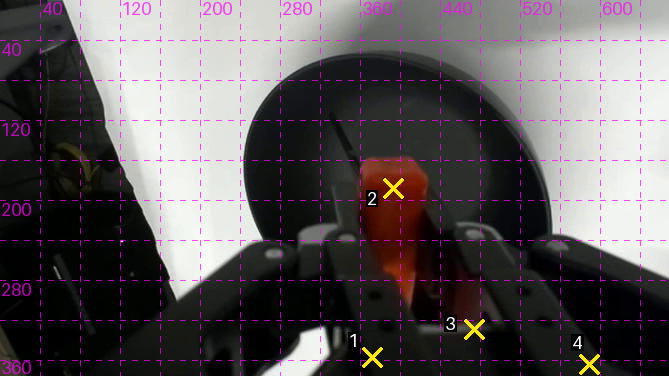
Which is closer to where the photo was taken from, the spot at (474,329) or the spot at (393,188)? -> The spot at (474,329).
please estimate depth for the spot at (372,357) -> 8.0cm.
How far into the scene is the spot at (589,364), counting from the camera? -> 8.0cm.
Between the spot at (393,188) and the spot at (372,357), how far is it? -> 7.5cm.
